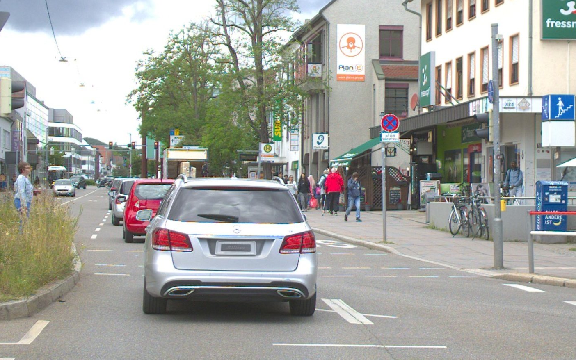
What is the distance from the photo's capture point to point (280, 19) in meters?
76.5

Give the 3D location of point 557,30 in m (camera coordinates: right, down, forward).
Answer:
(8.82, -4.87, 45.84)

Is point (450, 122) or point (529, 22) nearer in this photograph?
point (529, 22)

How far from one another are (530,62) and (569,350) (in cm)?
3645

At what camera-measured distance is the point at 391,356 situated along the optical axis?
37.2ft

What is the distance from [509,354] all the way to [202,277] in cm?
335

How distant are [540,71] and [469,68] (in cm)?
1054

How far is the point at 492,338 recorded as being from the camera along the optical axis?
12.8 metres

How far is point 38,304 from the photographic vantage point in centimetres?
1418

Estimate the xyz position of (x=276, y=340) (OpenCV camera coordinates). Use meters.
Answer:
(-0.10, 1.39, 12.29)

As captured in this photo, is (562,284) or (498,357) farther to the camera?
(562,284)

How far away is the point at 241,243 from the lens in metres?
13.7

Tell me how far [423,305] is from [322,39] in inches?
2479

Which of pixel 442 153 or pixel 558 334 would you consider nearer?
pixel 558 334

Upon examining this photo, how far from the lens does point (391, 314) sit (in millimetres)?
15125

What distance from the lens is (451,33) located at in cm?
6042

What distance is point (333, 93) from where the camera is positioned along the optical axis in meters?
79.0

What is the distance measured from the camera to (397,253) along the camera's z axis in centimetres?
2770

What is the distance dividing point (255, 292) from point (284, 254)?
47 centimetres

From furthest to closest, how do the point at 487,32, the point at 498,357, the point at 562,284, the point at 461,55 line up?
the point at 461,55
the point at 487,32
the point at 562,284
the point at 498,357

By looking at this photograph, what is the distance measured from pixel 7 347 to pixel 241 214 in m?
3.09

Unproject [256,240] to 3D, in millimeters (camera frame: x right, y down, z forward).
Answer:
(-310, 588, 13693)

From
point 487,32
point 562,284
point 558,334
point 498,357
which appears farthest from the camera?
point 487,32
